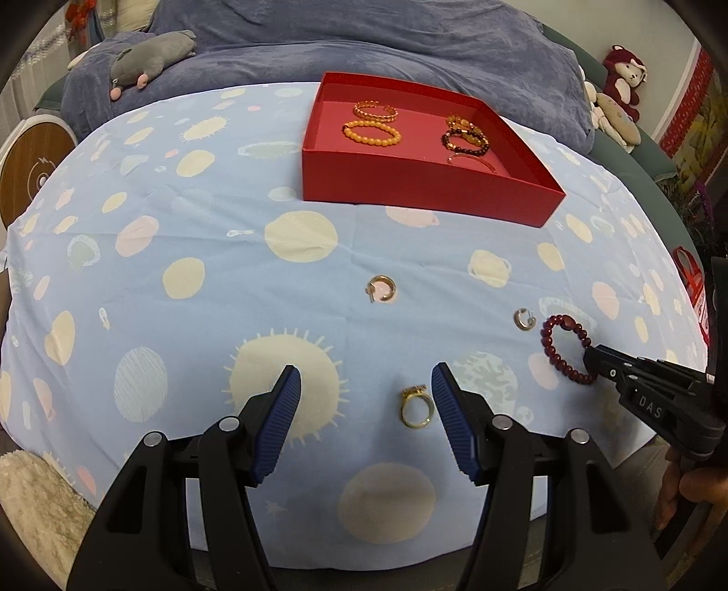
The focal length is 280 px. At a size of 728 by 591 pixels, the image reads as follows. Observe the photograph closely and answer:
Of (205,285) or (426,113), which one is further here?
(426,113)

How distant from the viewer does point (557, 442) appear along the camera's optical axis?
0.216 ft

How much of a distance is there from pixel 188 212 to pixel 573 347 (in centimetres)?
33.7

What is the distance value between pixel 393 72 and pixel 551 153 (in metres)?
0.590

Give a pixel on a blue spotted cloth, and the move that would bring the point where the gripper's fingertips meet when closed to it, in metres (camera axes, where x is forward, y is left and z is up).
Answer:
[182,227], offset (0.055, 0.146, 0.089)

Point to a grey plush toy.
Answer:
(149, 52)

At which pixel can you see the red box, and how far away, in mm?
(422, 182), 200 mm

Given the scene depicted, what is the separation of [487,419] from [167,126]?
48.2cm

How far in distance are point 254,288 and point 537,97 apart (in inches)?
52.25

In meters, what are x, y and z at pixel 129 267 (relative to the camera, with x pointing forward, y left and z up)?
(0.161, 0.183, 0.021)

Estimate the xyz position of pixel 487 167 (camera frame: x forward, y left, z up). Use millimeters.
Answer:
(291, -148, 155)

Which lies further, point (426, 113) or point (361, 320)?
point (426, 113)

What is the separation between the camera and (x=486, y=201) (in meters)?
0.218

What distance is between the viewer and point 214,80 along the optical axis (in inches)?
23.27

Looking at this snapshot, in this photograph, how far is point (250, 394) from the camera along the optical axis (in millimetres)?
135

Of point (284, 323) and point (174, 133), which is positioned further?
point (174, 133)

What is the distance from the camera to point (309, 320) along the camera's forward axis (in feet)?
0.535

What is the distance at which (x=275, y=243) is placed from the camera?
188 mm

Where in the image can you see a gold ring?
(414,406)

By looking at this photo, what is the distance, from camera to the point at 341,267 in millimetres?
185

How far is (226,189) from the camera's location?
0.212 metres
